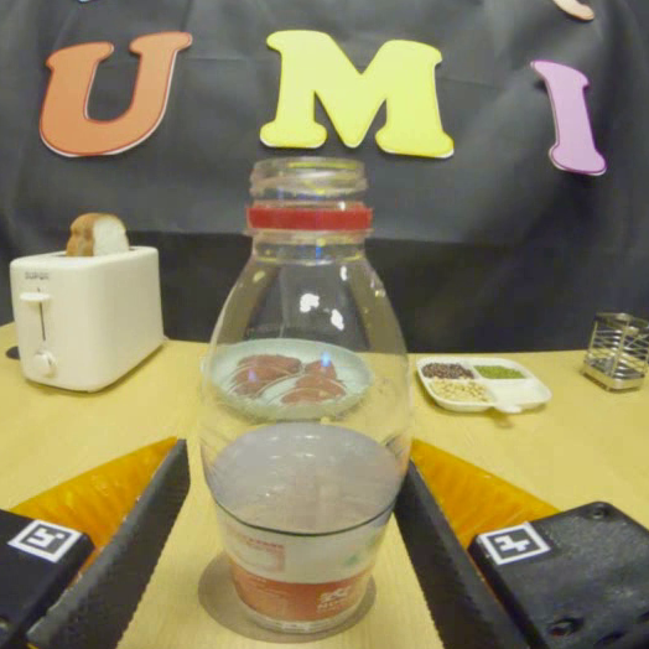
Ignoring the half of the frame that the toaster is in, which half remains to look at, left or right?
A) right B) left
A)
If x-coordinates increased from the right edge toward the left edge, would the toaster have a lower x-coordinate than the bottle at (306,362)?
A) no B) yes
A)
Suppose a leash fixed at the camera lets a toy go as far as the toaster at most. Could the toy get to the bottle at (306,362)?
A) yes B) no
A)
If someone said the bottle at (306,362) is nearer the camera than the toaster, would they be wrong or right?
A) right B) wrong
A)
